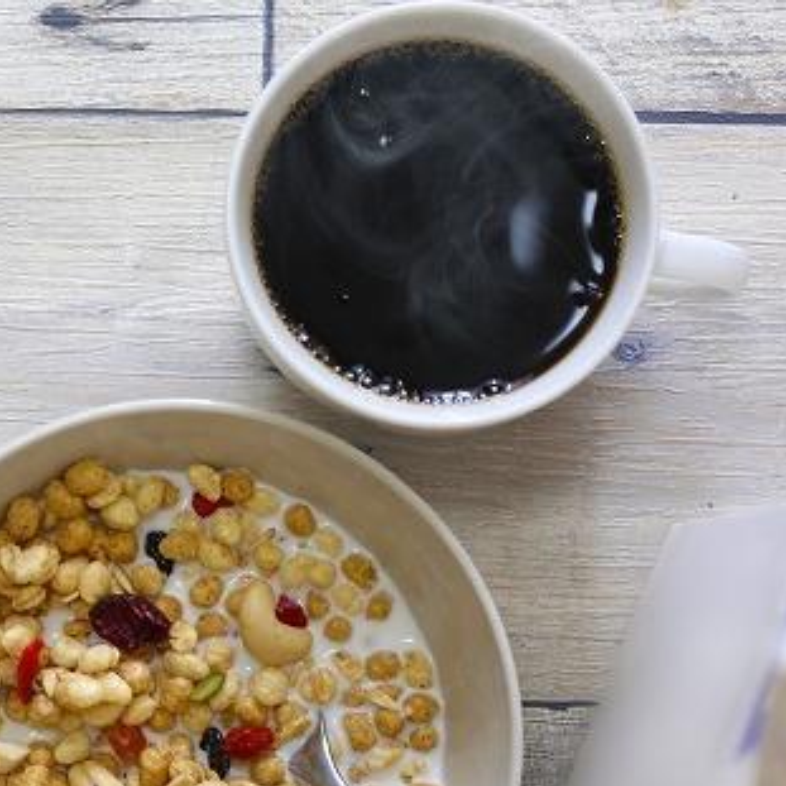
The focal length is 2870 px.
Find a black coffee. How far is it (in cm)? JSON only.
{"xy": [438, 221], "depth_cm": 58.6}
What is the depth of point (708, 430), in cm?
63.0
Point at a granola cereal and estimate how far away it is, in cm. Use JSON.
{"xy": [165, 734], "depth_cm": 62.0}
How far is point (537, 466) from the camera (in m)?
0.63
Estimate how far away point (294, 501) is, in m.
0.62
